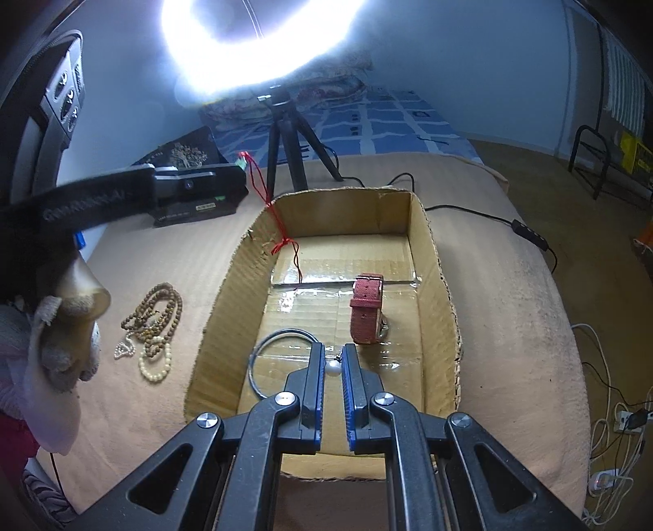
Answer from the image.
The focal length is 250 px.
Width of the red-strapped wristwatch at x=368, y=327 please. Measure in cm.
Looks like 2.1 cm.

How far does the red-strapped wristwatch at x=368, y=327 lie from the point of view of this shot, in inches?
The red-strapped wristwatch at x=368, y=327 sits about 6.9 in away.

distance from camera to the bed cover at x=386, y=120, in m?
Its depth is about 0.659 m.

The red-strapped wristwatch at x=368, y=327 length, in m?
Estimated 0.052 m.

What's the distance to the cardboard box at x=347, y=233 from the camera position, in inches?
I'd say 12.0 in.

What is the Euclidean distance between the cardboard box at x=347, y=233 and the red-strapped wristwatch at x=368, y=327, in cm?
15.8 cm or so.

